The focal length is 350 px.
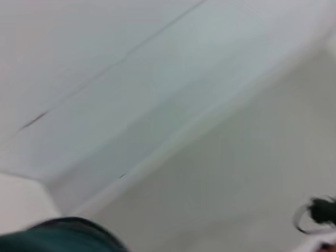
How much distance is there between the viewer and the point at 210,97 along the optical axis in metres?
1.106

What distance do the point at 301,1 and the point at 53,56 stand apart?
25.62 inches

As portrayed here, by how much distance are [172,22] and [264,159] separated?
99.3cm

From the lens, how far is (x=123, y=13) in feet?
1.573

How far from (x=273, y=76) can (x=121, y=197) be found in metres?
0.776

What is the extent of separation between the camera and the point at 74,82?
0.548m

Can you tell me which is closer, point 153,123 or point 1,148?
point 1,148

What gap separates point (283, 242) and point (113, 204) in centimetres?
70.8

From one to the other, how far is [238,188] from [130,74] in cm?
95.2

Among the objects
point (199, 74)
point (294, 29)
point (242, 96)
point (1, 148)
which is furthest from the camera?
point (242, 96)

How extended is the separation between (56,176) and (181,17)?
501 millimetres

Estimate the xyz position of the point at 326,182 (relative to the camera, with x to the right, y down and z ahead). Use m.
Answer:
(0.632, 0.224, 1.420)

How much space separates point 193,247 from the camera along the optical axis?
1.435 meters

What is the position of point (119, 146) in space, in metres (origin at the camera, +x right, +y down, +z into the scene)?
(-0.135, 0.058, 0.965)

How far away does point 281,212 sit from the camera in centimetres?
143.1

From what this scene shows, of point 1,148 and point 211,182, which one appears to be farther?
point 211,182

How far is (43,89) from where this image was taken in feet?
1.676

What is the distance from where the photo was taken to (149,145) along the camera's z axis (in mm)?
1140

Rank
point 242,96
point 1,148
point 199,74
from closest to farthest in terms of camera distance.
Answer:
1. point 1,148
2. point 199,74
3. point 242,96

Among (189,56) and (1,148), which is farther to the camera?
(189,56)

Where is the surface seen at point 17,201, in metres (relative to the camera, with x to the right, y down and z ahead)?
(-0.279, 0.142, 0.647)

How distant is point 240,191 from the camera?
1450 millimetres

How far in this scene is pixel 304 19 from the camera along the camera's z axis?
3.278ft
